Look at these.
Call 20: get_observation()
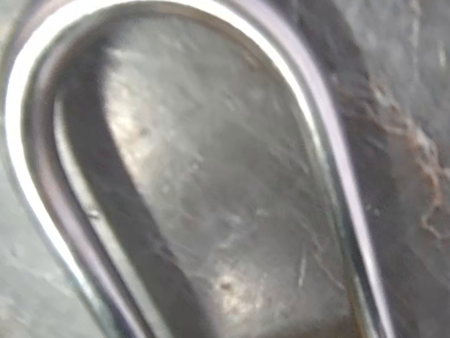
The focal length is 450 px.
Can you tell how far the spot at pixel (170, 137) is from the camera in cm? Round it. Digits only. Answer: 8
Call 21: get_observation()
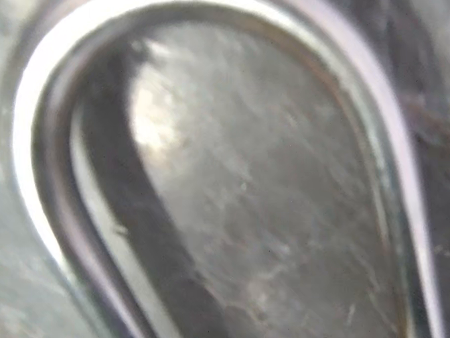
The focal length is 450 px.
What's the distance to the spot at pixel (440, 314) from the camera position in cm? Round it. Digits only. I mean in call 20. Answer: 8
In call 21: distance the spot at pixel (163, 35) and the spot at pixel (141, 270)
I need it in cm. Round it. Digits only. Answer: 3
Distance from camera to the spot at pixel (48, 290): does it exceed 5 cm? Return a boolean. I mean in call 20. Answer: True
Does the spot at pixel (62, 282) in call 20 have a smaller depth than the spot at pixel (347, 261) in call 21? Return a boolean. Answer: False
